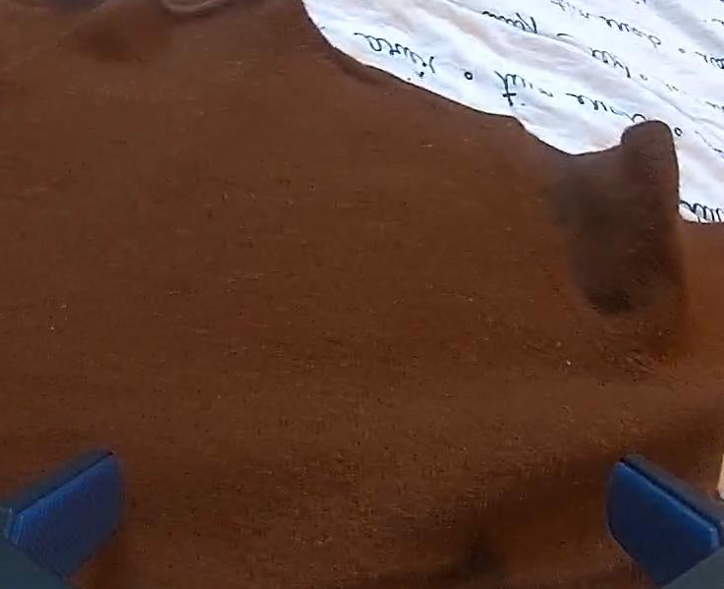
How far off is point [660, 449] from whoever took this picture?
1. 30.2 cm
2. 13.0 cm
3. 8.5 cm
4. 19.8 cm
4.
